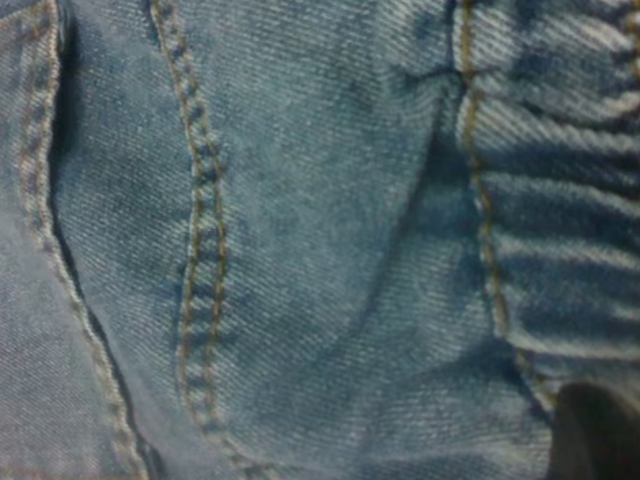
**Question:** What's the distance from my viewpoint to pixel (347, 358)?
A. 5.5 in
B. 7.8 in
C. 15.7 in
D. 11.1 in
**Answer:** A. 5.5 in

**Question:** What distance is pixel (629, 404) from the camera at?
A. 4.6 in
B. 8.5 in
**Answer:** A. 4.6 in

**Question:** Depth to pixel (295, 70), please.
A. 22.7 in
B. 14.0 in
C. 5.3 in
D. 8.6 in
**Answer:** C. 5.3 in

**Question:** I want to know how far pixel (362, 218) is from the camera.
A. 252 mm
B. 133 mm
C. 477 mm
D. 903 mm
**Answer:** B. 133 mm

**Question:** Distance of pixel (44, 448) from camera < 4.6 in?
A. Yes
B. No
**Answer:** B. No

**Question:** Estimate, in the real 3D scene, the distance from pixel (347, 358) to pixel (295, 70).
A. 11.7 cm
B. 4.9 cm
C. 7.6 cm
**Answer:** B. 4.9 cm

